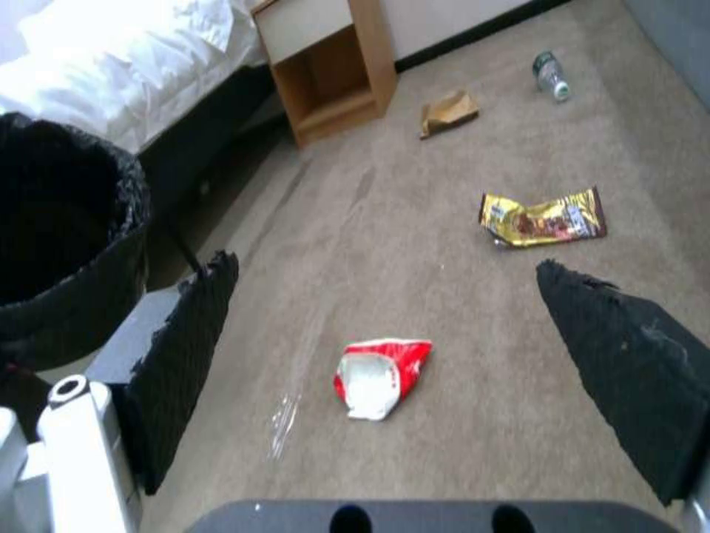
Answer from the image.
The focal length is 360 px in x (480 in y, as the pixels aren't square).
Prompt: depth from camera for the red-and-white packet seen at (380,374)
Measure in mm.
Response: I'd say 552 mm.

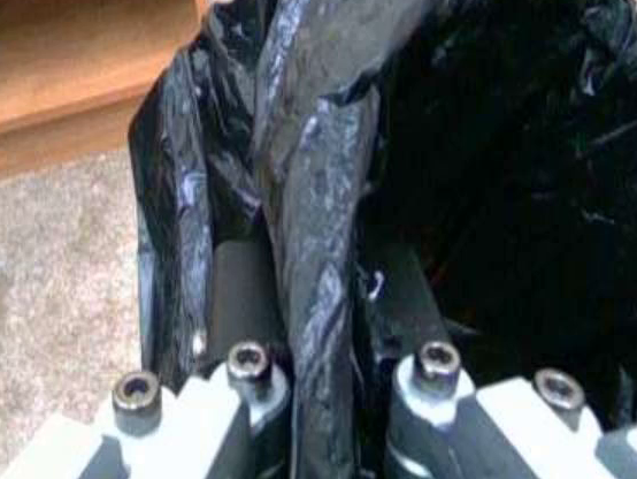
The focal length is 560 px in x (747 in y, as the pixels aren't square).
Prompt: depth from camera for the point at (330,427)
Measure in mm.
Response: I'd say 92 mm.

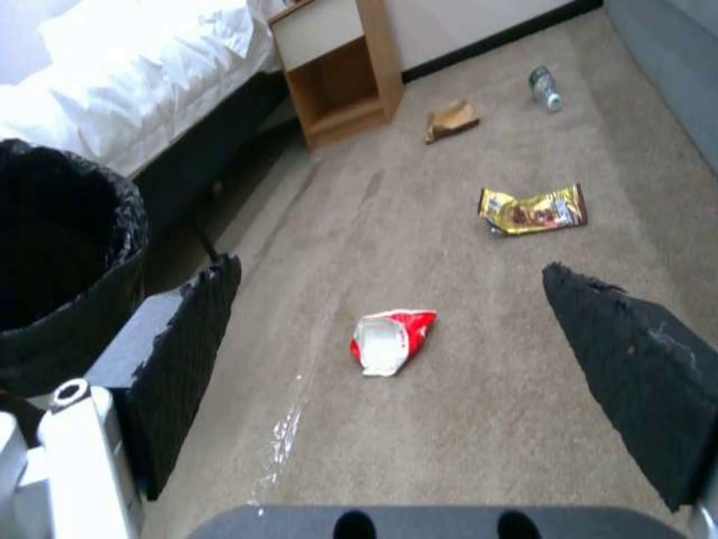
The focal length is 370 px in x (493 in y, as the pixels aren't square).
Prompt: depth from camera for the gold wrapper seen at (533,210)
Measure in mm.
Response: I'd say 746 mm.

